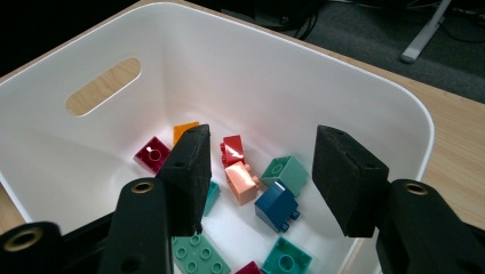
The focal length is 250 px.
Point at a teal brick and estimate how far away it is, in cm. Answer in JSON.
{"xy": [286, 258], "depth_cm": 21.1}
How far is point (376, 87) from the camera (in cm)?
15.6
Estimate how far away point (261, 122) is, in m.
0.27
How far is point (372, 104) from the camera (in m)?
0.17
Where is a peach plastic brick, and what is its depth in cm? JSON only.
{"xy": [244, 182], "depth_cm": 24.2}
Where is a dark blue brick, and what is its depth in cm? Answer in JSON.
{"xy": [275, 206], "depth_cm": 22.7}
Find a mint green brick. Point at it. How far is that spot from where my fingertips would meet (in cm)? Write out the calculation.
Where the fingertips would meet: pixel (261, 155), depth: about 11.2 cm
Mint green brick: pixel (286, 171), depth: about 24.5 cm
Ahead = object depth - fingertip depth = 24.5 - 11.2 = 13.3 cm
Right of the fingertips: about 3.6 cm
Down from the fingertips: about 2.6 cm
Straight-line distance = sqrt(ahead^2 + right^2 + down^2) = sqrt(13.3^2 + 3.6^2 + 2.6^2) = 14.0 cm
